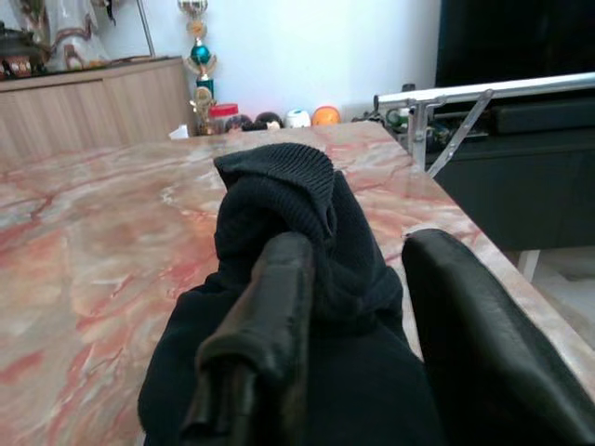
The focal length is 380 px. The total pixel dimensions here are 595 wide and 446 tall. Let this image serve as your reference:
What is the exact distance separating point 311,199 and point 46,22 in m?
1.352

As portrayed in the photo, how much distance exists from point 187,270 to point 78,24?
1.158 metres

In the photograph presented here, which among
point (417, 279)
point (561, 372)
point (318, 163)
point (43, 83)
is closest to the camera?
point (561, 372)

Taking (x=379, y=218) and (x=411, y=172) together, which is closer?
(x=379, y=218)

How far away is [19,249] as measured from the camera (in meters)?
0.397

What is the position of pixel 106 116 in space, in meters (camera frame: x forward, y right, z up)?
(0.870, -0.451, 0.237)

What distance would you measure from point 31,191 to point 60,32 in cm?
76.6

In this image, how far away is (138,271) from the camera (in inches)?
12.88

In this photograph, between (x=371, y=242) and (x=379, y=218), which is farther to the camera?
(x=379, y=218)

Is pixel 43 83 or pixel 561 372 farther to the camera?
pixel 43 83

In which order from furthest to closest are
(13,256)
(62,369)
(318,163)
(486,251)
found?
1. (13,256)
2. (486,251)
3. (62,369)
4. (318,163)

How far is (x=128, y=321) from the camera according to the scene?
0.871 feet

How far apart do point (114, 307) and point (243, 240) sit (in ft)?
0.666

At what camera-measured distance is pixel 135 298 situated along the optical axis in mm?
291

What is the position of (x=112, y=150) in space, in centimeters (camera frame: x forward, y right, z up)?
(78.4, -39.2, 14.3)

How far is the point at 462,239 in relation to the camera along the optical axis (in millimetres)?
322

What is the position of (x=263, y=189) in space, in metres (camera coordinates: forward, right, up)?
(0.117, -0.011, 0.009)

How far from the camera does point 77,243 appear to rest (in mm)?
392

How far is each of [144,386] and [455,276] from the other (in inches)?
6.38

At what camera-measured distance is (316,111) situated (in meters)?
1.435

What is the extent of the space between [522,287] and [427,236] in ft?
0.678

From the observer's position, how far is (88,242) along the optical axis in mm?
394

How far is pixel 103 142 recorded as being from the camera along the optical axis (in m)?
0.896
